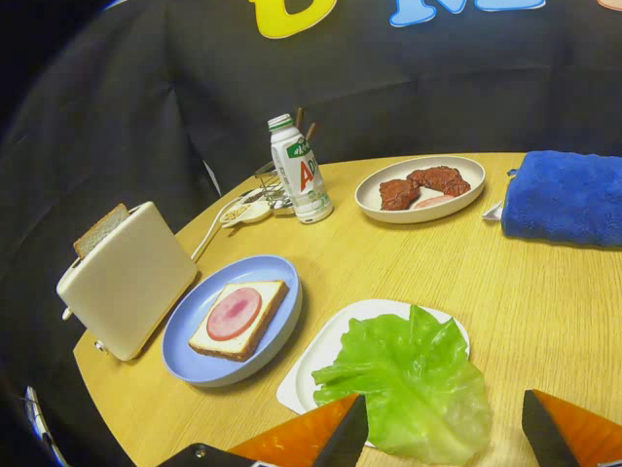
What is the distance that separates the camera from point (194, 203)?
4.127 ft

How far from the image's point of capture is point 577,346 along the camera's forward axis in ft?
0.546

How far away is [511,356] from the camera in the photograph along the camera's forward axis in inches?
7.58

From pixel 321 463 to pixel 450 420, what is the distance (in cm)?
13.3

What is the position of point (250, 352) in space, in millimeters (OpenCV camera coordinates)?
(-72, 134, 311)

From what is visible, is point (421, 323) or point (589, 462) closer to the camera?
point (589, 462)

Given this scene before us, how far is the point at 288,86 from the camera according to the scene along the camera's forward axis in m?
0.827

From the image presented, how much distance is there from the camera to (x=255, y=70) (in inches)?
33.44

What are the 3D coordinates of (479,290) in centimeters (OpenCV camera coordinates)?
(16.1, 6.2, 27.2)

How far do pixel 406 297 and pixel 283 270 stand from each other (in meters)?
0.166

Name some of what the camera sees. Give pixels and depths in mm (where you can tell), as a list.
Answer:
- small bottle [300, 169]: 506 mm
- folded blue towel [581, 198]: 251 mm
- blue plate [180, 337]: 379 mm
- green lettuce leaf [411, 383]: 196 mm
- cream toaster [127, 280]
- bread slice [100, 229]

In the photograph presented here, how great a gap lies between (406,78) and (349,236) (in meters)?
0.485

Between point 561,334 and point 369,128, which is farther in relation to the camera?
point 369,128

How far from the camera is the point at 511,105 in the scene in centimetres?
55.1

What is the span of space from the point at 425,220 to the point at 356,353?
24.5cm

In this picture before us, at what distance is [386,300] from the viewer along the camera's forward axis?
30.3 cm

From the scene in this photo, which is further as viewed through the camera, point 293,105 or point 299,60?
point 293,105

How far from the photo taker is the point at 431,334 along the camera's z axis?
0.740 ft
